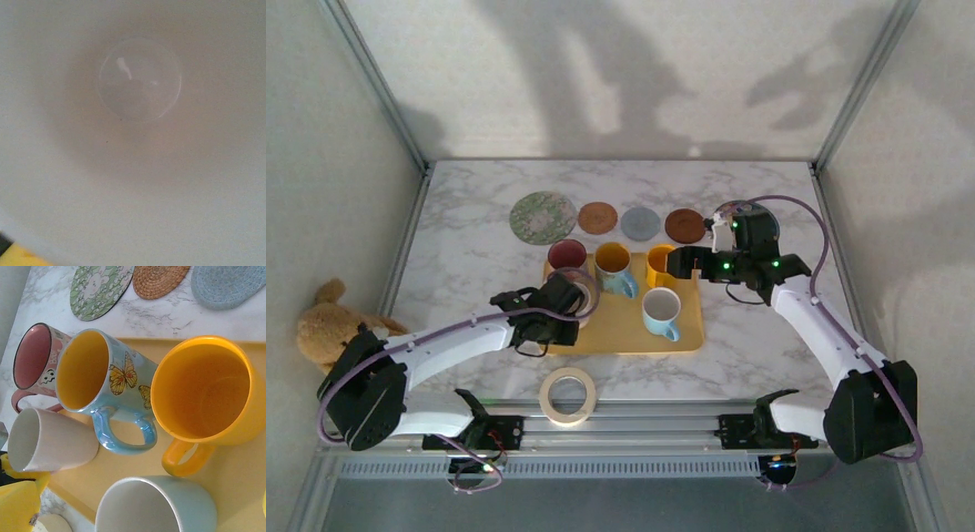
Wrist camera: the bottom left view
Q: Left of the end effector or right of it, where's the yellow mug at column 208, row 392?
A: Right
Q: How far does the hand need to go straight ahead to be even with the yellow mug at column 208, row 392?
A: ~6.7 inches
